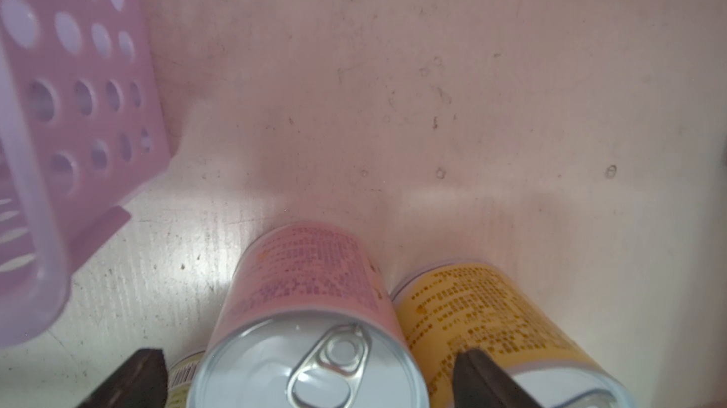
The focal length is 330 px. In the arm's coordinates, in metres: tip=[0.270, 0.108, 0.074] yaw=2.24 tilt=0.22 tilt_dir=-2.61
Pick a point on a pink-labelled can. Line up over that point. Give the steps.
Pink-labelled can: at (308, 291)
Spot straight below the gripper: (319, 351)
Gap right in the image ≈ -0.003 m
Gap up in the image ≈ 0.015 m
Image right, in the arm's axes = (cos(yaw), sin(yaw)) = (cos(2.24), sin(2.24)) = (-0.620, 0.784)
Image up, in the arm's axes = (-sin(yaw), cos(yaw)) = (-0.784, -0.620)
Move = gap right × image right + gap up × image up = -0.003 × (-0.620, 0.784) + 0.015 × (-0.784, -0.620) = (-0.010, -0.012) m
Goal = tip + move = (0.270, 0.108) + (-0.010, -0.012) = (0.260, 0.096) m
Length of the move = √((-0.010)² + (-0.012)²) = 0.016 m
Lined up before the move (within 0.02 m)? 0.016 < 0.02, so yes
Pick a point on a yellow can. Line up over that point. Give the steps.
Yellow can: at (484, 310)
Spot straight below the gripper: (319, 351)
Gap right in the image ≈ 0.065 m
Gap up in the image ≈ -0.006 m (as if seen from straight overhead; perspective puts the point's pixel above the landing spot)
Image right, in the arm's axes = (cos(yaw), sin(yaw)) = (cos(2.24), sin(2.24)) = (-0.620, 0.784)
Image up, in the arm's axes = (-sin(yaw), cos(yaw)) = (-0.784, -0.620)
Move = gap right × image right + gap up × image up = 0.065 × (-0.620, 0.784) + (-0.006) × (-0.784, -0.620) = (-0.036, 0.055) m
Goal = tip + move = (0.270, 0.108) + (-0.036, 0.055) = (0.234, 0.163) m
Length of the move = √((-0.036)² + 0.055²) = 0.066 m
Lined up before the move (within 0.02 m)? 0.066 ≥ 0.02, so no
